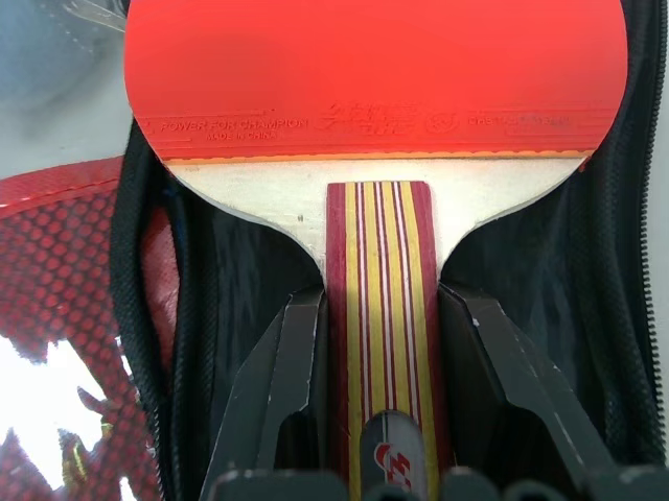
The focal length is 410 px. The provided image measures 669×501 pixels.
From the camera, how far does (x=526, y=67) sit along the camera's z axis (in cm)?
10.2

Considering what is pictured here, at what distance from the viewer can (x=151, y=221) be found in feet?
0.393

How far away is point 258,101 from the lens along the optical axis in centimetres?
10.6

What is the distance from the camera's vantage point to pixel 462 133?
104 millimetres

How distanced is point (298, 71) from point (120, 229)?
0.216 ft

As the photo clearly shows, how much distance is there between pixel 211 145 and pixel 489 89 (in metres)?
0.072

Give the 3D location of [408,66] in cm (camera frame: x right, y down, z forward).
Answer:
(2.0, -4.6, 10.2)

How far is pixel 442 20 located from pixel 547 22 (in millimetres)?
26

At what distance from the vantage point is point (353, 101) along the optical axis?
0.105 metres

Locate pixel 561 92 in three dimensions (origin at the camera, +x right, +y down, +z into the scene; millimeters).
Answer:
(58, -40, 102)

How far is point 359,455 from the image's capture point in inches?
2.99

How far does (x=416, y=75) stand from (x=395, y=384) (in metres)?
0.074

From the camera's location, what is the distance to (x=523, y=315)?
10.9 centimetres

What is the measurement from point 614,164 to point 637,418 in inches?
2.69

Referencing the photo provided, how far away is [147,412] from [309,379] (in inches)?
2.46

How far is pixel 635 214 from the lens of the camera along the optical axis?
112mm

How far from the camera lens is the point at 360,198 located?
3.76 inches

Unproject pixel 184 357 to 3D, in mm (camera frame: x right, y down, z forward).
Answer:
(-37, 28, 106)
